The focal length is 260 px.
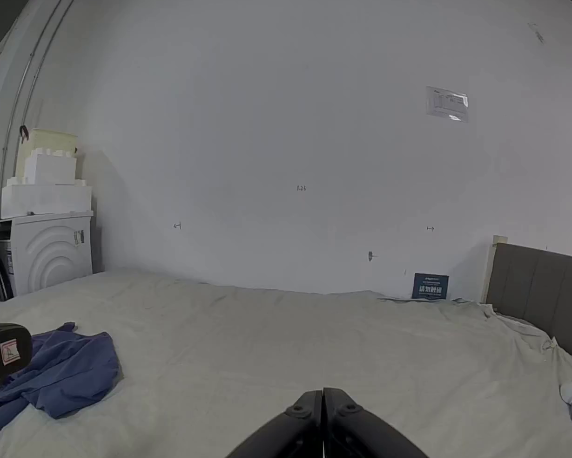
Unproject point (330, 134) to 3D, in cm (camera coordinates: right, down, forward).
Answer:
(19.2, -43.8, 117.3)

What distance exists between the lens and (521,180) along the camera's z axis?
38.48 inches

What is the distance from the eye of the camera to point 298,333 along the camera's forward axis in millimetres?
674

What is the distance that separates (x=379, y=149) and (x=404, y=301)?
686 mm

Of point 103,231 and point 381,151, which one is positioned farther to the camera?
point 103,231

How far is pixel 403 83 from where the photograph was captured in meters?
1.093

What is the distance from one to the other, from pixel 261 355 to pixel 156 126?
1371mm

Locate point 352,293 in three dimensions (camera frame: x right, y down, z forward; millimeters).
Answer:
(290, 279, 1107)

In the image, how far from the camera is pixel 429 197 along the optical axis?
1.088 metres

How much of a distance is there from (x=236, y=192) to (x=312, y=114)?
509mm

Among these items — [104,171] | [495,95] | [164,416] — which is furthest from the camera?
[104,171]

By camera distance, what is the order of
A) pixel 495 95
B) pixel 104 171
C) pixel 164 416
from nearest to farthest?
pixel 164 416, pixel 495 95, pixel 104 171

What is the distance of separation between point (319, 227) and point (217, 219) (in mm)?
500

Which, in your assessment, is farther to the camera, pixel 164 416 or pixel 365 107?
pixel 365 107

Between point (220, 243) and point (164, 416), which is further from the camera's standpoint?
point (220, 243)

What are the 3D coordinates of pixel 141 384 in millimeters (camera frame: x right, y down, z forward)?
(-291, 276, 403)

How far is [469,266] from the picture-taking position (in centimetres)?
104.8

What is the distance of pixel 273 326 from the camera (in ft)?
2.382

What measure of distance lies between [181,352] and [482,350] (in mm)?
762

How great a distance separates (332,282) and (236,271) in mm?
468

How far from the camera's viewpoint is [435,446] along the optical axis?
0.826ft

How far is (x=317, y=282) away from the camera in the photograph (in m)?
1.194

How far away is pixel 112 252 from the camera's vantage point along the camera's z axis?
1.447 meters
